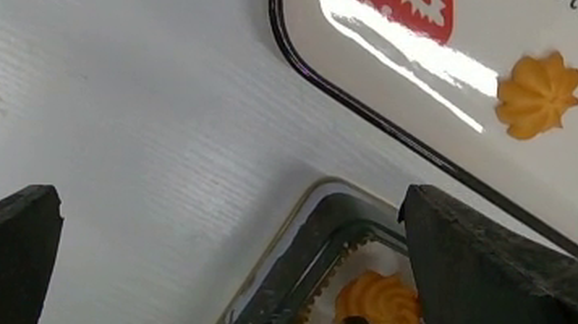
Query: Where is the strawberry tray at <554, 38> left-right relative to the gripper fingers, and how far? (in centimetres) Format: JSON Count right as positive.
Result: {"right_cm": 15.2}
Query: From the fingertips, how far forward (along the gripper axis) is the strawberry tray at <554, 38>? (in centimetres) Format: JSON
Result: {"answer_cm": 14.6}
